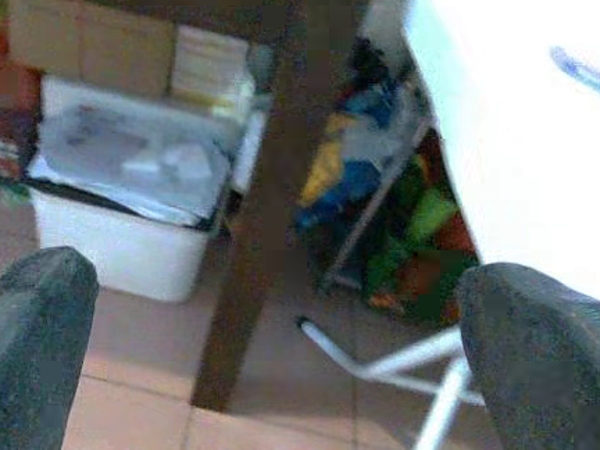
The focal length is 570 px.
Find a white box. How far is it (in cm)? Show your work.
Location: (145, 257)
Endpoints: (38, 230), (199, 269)
Apparent size = √((199 − 38)² + (269 − 230)²) = 166 px
True size ≈ 29.8 cm
Depth = focal length × true size / apparent size = 570 × 29.8 / 166 = 102.3 cm
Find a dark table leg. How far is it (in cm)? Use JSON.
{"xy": [324, 21], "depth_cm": 50.8}
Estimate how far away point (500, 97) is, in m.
0.31
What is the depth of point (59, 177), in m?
0.92
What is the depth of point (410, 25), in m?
0.46
